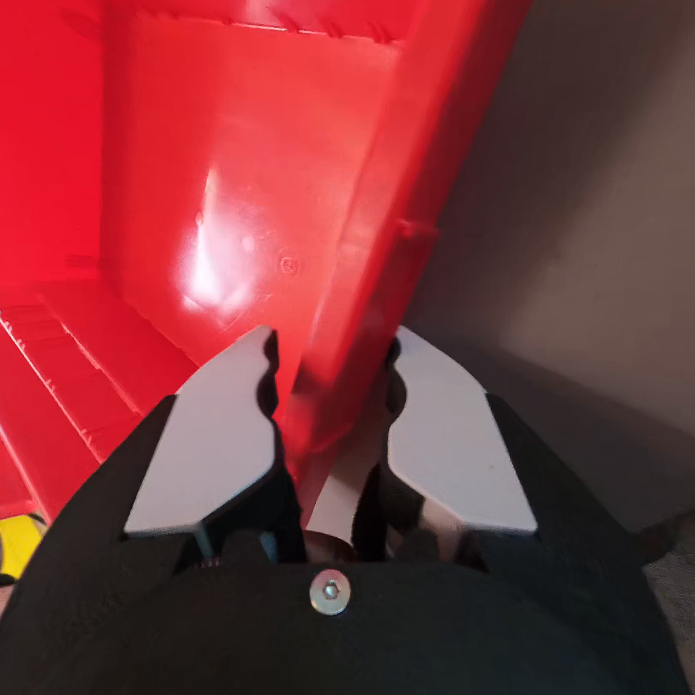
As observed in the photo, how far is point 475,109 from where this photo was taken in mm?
83

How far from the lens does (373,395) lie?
158 mm

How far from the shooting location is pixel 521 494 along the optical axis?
67 mm

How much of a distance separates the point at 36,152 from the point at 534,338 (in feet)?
1.023

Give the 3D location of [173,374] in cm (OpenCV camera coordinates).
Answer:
(-11.2, 1.9, 21.5)

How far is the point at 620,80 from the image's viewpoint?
9.8cm

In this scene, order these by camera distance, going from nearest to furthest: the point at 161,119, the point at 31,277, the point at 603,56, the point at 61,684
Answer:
the point at 61,684, the point at 603,56, the point at 161,119, the point at 31,277

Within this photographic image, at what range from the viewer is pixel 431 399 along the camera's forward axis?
0.296ft

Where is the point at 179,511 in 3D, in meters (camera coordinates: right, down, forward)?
(-0.032, 0.031, 0.062)

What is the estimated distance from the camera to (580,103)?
103 mm

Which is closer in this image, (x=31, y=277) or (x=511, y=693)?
(x=511, y=693)

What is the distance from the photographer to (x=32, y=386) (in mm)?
181

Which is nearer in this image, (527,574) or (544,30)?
(527,574)

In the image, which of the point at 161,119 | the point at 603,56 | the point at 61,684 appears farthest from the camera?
the point at 161,119

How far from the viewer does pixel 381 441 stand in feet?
0.533

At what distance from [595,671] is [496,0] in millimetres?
107

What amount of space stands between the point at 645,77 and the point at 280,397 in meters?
0.175

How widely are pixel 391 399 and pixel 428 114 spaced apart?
2.83 inches

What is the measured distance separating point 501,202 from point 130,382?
0.209 m

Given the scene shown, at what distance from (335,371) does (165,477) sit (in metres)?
0.050

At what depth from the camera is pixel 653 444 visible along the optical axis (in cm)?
10.5

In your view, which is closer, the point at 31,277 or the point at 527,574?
the point at 527,574

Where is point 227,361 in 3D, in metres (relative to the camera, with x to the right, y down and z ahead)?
(-0.037, 0.005, 0.104)
